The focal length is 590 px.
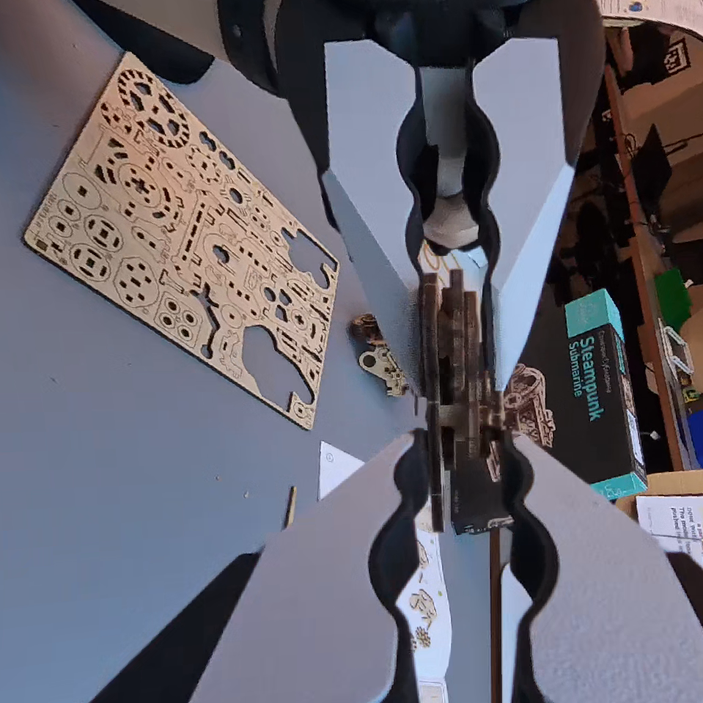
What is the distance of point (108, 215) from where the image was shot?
36.5 centimetres

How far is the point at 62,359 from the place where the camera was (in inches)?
12.27

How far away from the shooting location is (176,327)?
36.7cm

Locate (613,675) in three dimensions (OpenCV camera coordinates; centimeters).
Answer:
(3.2, 4.0, 6.2)

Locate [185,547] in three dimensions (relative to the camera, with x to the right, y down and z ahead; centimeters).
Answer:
(-8.3, 10.2, 31.1)

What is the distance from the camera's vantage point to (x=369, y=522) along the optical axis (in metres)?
0.099

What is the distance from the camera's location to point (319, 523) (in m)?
0.101

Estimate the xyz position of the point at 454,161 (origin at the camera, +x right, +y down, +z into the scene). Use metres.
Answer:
(0.038, -0.062, 0.218)

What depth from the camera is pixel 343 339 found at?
489 mm

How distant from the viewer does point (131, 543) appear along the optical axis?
0.292m

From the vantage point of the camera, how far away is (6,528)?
0.260 m

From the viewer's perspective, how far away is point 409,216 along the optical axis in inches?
6.54
